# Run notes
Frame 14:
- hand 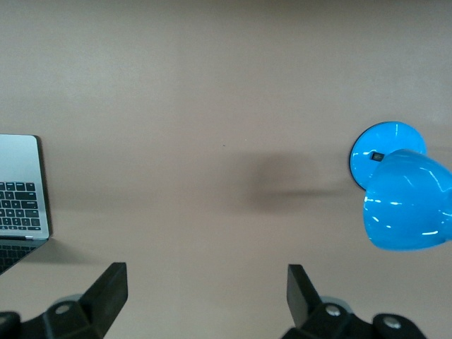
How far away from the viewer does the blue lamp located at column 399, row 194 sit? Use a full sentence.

From where the picture was taken, the blue lamp located at column 399, row 194 is about 283 mm away.

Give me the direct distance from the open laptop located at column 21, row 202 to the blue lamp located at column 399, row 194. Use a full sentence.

The estimated distance from the blue lamp located at column 399, row 194 to the open laptop located at column 21, row 202 is 639 mm.

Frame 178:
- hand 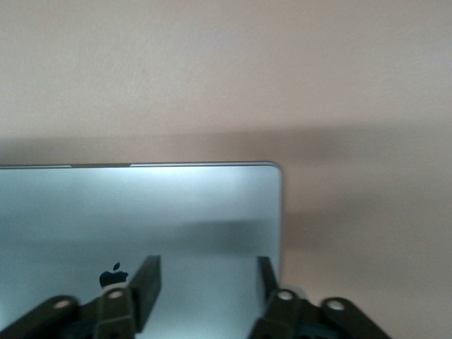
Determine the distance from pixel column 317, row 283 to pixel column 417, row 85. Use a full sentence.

Pixel column 317, row 283 and pixel column 417, row 85 sit about 193 mm from each other.

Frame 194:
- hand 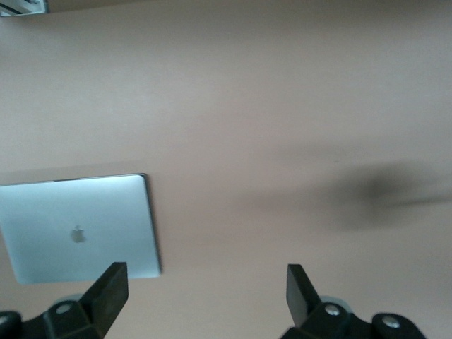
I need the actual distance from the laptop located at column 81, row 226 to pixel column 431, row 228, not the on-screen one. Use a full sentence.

Going straight from the laptop located at column 81, row 226 to pixel column 431, row 228 covers 669 mm.

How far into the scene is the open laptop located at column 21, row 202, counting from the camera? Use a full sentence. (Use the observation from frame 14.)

The distance between the lens and the open laptop located at column 21, row 202 is 535 mm.

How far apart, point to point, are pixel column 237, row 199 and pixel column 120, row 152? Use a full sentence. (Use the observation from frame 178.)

distance from pixel column 237, row 199 to pixel column 120, row 152 is roughly 110 mm

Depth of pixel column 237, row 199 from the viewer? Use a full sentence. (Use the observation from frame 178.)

The distance between the lens and pixel column 237, row 199 is 237 mm.

